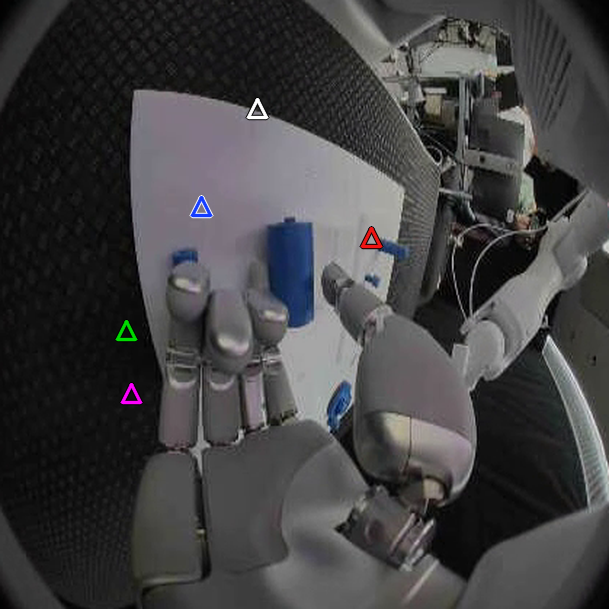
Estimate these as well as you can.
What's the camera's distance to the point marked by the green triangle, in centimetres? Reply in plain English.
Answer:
Roughly 9.0 cm from the viewpoint.
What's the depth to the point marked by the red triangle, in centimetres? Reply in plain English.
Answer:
I'd say 24.8 cm.
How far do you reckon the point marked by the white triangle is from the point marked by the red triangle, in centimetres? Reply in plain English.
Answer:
Estimated: 18.9 cm.
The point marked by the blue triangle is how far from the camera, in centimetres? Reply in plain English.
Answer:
About 10.3 cm from the camera.
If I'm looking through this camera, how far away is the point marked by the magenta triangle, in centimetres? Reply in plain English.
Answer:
Roughly 9.8 cm from the viewpoint.
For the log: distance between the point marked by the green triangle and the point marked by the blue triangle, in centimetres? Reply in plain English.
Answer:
It comes to 7.9 cm.
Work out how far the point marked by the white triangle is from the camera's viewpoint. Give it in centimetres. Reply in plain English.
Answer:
Close to 11.0 cm.
